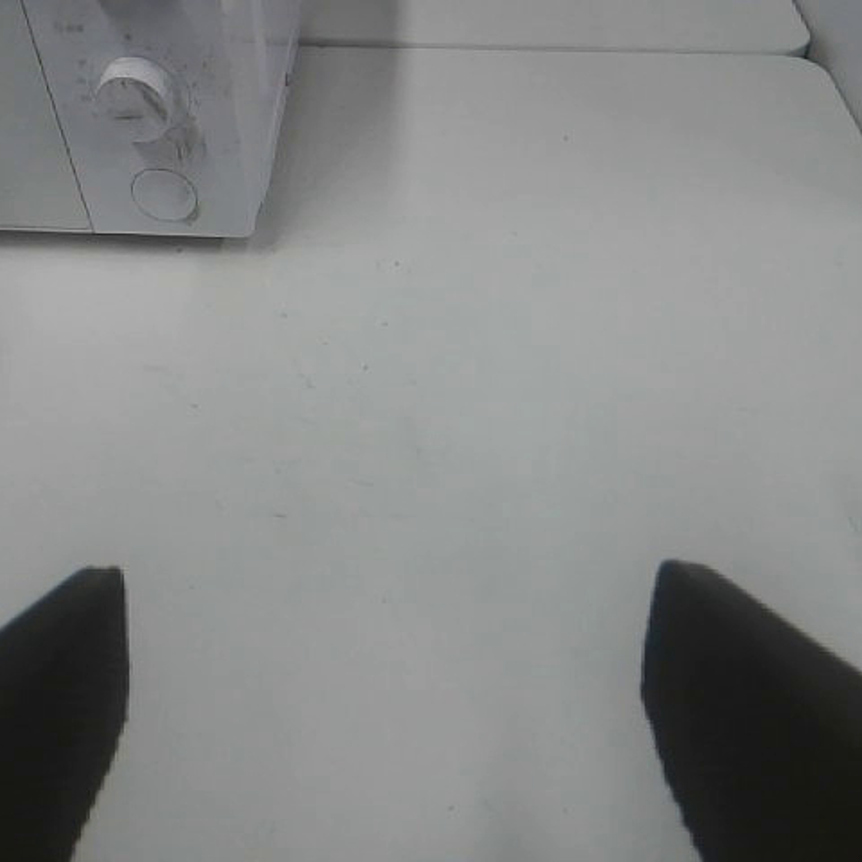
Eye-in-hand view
Input: I need the approach-axis distance from the fingertips to the microwave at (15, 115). In cm, please. Leave out the unit.
Output: 38.7
Input: Lateral offset direction of the round button at (162, 193) relative to the TCP: left or right?
Output: left
Input: Report fingertip-to-dial at (142, 99) range. In cm, please. Leave out the unit.
Output: 37.7
Input: Is the microwave located at the right of the gripper, in this picture? Return a boolean.
Output: false
Input: Along the line the hand is pointing, how far ahead of the fingertips does the round button at (162, 193) lie? In cm, please. Leave out the unit.
Output: 40.4
